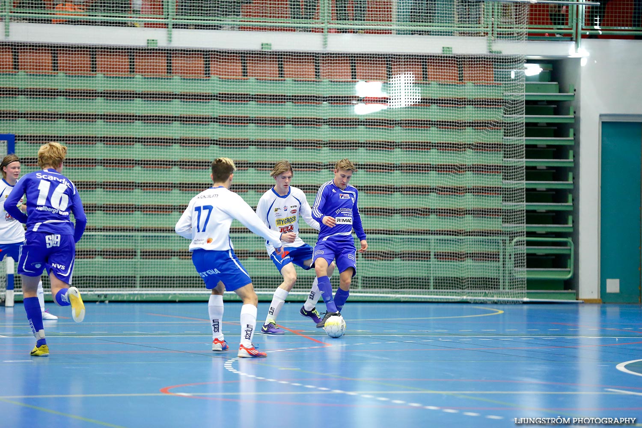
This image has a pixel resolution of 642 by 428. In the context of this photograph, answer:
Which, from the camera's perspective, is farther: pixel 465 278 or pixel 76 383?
pixel 465 278

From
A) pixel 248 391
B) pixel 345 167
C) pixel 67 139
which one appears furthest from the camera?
pixel 67 139

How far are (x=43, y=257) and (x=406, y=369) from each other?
351cm

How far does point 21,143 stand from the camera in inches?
1137

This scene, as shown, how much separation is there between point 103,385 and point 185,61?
21.1 metres

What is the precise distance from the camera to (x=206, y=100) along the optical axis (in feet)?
99.1

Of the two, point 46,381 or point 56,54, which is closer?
point 46,381

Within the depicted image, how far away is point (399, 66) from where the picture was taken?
102 feet

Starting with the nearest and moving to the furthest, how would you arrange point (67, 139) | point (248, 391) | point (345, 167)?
point (248, 391) < point (345, 167) < point (67, 139)

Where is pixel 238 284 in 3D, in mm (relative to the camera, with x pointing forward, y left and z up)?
(12633, 741, -630)

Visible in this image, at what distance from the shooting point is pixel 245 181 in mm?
30328

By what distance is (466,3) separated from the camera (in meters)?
31.6

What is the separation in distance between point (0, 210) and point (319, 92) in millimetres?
10994

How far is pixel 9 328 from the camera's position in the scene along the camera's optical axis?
17812mm

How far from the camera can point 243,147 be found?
1196 inches

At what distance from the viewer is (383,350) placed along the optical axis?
13.8 m

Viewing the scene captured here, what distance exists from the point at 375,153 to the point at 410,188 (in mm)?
1082

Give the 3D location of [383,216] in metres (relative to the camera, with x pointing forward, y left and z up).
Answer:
(30.70, -1.36, -0.06)

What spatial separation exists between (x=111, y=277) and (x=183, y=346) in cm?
1450

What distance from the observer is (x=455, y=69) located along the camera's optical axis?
1234 inches

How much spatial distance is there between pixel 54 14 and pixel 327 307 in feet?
47.7

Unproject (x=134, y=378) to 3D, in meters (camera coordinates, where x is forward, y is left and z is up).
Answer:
(10.34, 1.37, -1.20)

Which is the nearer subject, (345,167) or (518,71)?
(345,167)
